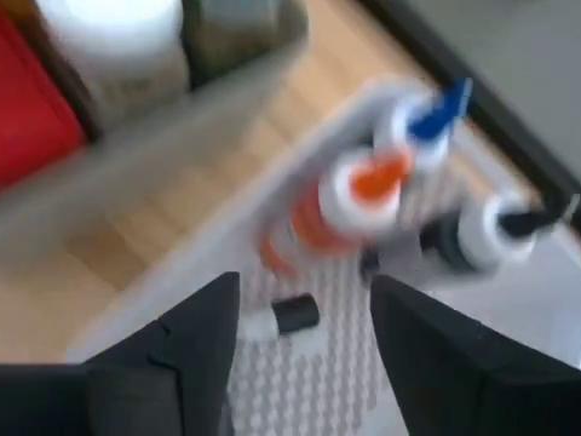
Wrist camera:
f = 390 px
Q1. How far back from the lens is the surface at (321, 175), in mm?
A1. I'd say 162 mm.

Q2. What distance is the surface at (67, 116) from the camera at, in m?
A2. 0.130 m or so.

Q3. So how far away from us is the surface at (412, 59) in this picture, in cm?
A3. Looks like 31.1 cm.

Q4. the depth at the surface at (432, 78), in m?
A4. Looks like 0.311 m.

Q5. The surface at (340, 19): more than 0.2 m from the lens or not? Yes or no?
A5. Yes.

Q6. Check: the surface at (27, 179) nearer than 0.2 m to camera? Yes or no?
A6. Yes.

